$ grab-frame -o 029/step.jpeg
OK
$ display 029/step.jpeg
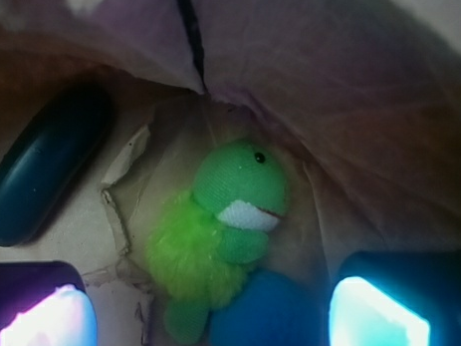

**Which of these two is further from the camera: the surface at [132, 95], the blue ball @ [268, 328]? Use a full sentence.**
Comparing how far the surface at [132, 95] and the blue ball @ [268, 328] are from the camera, the farther is the surface at [132, 95].

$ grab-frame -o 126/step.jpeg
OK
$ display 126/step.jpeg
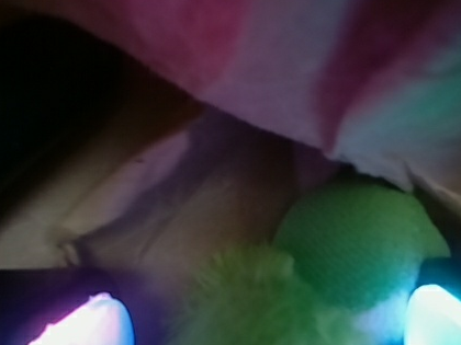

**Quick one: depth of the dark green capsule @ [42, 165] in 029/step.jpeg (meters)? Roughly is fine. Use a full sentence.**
The camera is separated from the dark green capsule @ [42, 165] in 029/step.jpeg by 0.12m.

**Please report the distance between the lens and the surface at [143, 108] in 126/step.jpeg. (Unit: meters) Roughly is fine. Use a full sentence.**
The surface at [143, 108] in 126/step.jpeg lies at roughly 0.08m from the camera.

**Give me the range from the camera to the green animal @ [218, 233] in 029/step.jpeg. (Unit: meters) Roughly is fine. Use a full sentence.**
The green animal @ [218, 233] in 029/step.jpeg has a depth from the camera of 0.11m.

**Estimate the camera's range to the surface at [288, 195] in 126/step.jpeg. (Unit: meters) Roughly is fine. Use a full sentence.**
Relative to the camera, the surface at [288, 195] in 126/step.jpeg sits at a depth of 0.08m.

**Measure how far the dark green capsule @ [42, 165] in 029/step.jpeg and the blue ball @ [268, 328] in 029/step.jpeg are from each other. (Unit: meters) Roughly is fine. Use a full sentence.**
Taking depth into account, the dark green capsule @ [42, 165] in 029/step.jpeg and the blue ball @ [268, 328] in 029/step.jpeg are 0.10m apart.

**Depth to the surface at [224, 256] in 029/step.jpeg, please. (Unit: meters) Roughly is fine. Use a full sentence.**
The depth of the surface at [224, 256] in 029/step.jpeg is 0.11m.

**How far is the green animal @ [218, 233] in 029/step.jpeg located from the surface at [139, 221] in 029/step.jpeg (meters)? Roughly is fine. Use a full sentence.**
Between the green animal @ [218, 233] in 029/step.jpeg and the surface at [139, 221] in 029/step.jpeg, the distance is 0.04m.

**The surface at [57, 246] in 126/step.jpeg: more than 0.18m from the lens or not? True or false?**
False.

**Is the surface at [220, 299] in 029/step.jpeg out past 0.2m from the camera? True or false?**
False.

